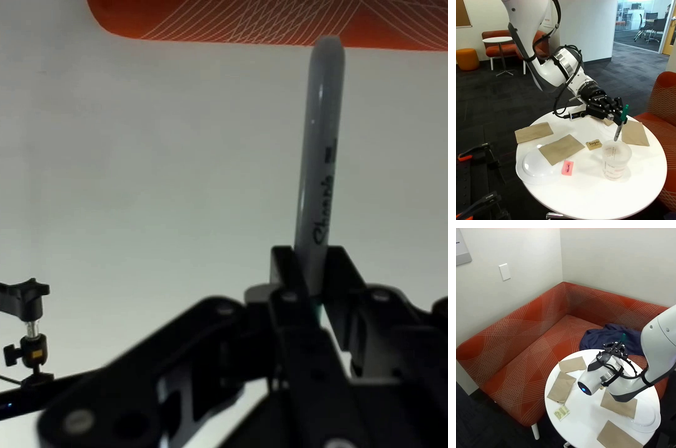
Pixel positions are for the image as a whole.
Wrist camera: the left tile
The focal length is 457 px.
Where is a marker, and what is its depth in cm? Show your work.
Location: (320, 148)
Edge pixels: (301, 164), (334, 167)
Span in pixels = sqrt((334 - 301)^2 + (167 - 164)^2) = 33 px
Real span ≈ 1.1 cm
Distance from the camera = focal length * real span / span in pixels = 457 * 1.1 / 33 = 15.2 cm
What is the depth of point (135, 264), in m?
1.083
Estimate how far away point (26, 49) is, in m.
0.940
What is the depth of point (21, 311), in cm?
50.0
